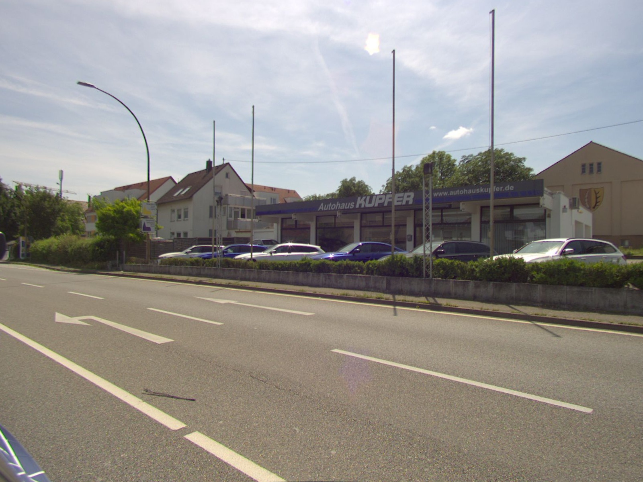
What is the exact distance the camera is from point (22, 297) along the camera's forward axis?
41.6 ft

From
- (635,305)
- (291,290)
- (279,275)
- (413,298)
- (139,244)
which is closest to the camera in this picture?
(635,305)

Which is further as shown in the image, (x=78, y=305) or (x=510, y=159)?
(x=510, y=159)

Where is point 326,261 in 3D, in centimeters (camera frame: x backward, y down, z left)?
(-1349, 67, -17)

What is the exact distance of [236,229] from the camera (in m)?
45.8

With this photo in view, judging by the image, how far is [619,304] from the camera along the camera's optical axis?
7.74m

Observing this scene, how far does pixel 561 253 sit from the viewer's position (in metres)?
10.9

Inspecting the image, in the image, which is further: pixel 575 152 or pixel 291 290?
pixel 575 152

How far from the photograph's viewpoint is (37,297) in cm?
1257

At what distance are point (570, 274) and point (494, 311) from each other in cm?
197

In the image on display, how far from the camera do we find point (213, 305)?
33.3ft

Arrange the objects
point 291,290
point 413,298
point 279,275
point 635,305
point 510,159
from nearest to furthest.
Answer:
point 635,305
point 413,298
point 291,290
point 279,275
point 510,159

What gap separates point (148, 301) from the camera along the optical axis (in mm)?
11186

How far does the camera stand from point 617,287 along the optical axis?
8019 mm

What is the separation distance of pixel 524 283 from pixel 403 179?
139 ft

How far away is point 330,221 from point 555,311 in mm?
21992

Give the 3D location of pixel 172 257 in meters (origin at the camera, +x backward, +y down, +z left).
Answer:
(-24.13, 0.96, 8.97)

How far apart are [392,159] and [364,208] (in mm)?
11767

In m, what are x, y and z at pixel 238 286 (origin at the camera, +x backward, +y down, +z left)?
(-14.13, 1.55, 2.95)

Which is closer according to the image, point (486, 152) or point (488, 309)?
point (488, 309)

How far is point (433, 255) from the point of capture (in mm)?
10606

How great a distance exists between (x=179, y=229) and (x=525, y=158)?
40.7 meters

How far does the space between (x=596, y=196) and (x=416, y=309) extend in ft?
156
